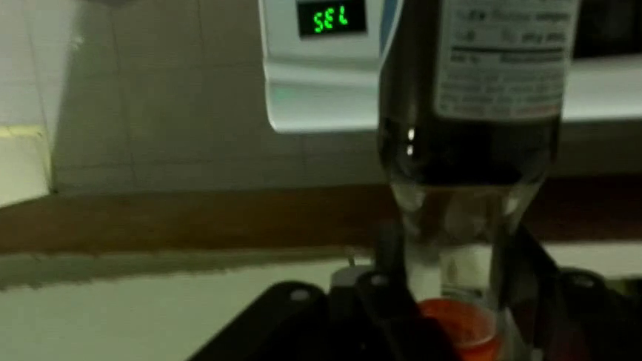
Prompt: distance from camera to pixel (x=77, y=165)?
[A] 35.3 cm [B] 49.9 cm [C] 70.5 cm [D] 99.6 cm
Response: [C]

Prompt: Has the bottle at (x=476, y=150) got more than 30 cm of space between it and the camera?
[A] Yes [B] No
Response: [B]

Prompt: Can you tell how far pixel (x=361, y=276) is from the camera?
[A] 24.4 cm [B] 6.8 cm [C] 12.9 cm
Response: [C]

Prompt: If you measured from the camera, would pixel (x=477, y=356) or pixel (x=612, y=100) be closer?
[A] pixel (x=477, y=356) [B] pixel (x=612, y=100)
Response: [A]

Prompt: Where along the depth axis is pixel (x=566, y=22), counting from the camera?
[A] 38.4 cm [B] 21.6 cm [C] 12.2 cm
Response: [C]

